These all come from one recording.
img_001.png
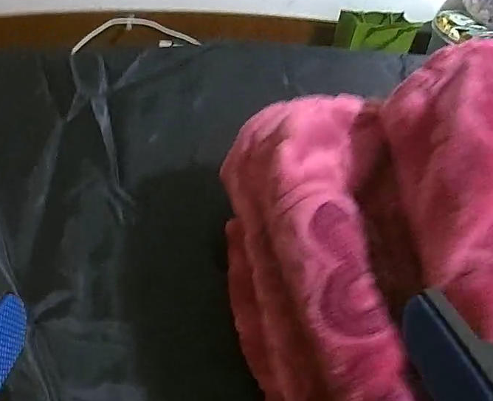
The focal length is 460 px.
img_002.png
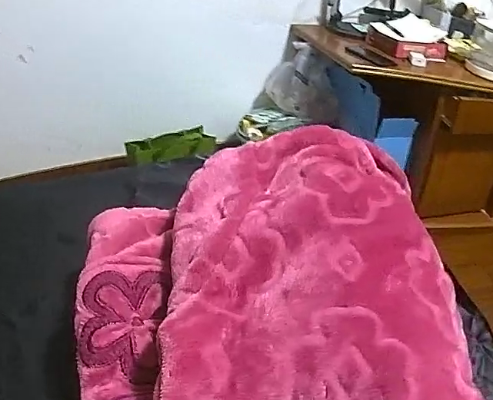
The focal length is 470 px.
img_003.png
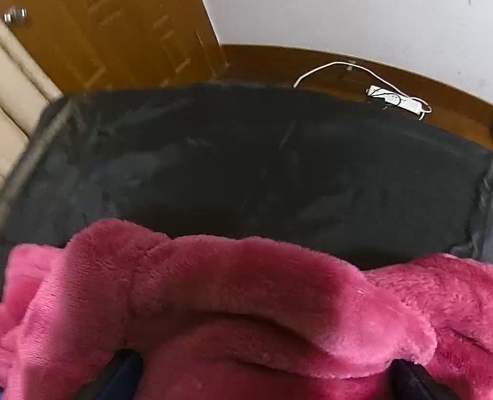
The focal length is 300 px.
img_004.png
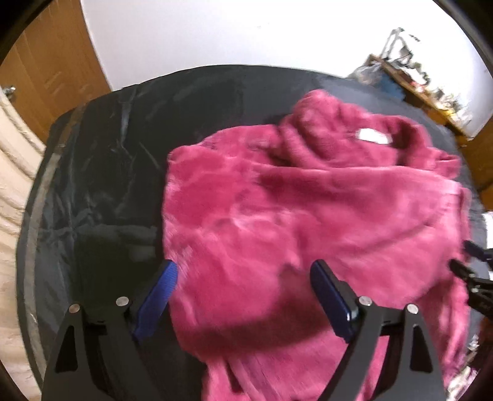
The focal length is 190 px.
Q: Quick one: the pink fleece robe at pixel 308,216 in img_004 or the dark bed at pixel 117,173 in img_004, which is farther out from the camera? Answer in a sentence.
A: It would be the dark bed.
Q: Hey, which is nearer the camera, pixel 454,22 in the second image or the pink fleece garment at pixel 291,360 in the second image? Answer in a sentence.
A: The pink fleece garment at pixel 291,360 in the second image is nearer the lens.
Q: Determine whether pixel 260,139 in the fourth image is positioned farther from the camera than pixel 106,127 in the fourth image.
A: No.
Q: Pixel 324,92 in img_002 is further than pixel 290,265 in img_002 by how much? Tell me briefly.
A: Approximately 51.9 inches.
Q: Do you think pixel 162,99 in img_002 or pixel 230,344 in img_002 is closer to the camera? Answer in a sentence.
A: The nearer one is pixel 230,344 in img_002.
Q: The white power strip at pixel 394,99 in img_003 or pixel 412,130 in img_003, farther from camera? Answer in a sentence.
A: The white power strip at pixel 394,99 in img_003 is the more distant one.
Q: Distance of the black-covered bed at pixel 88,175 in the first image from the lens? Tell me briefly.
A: 13.8 inches or so.
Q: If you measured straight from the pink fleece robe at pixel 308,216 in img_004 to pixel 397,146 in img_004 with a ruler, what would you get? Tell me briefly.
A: About 8.0 inches, straight-line.
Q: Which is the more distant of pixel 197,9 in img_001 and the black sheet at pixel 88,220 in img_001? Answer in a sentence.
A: The farther one is pixel 197,9 in img_001.
